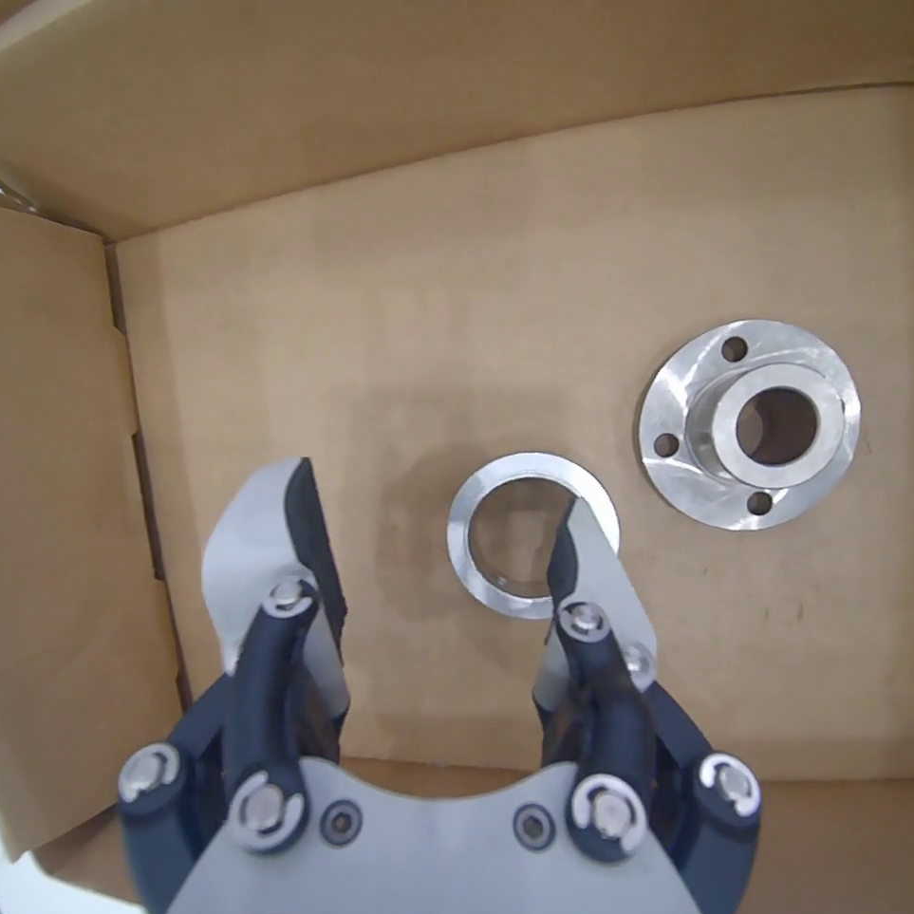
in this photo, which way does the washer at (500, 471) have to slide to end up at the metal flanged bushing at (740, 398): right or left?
Right
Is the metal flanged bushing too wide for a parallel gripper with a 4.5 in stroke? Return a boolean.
False
